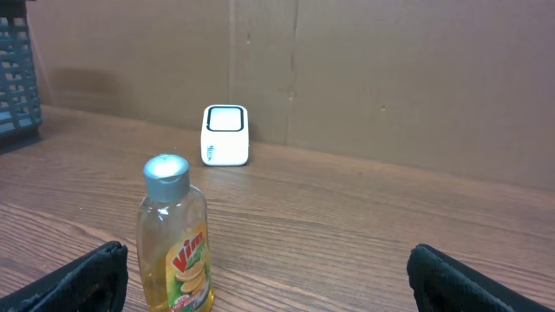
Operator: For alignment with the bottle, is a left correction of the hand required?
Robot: Yes.
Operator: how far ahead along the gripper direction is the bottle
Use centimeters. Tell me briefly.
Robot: Roughly 10 cm ahead of the tips.
